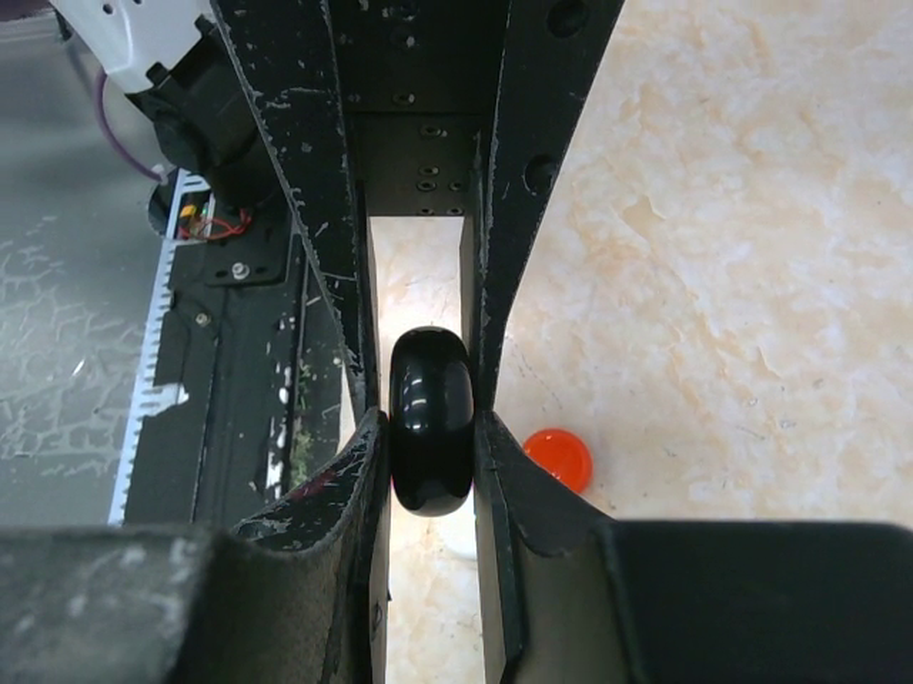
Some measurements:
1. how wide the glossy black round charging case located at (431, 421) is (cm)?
Roughly 1.9 centimetres
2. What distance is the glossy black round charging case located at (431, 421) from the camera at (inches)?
Roughly 5.0 inches
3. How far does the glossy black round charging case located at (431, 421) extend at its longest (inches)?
Roughly 1.9 inches
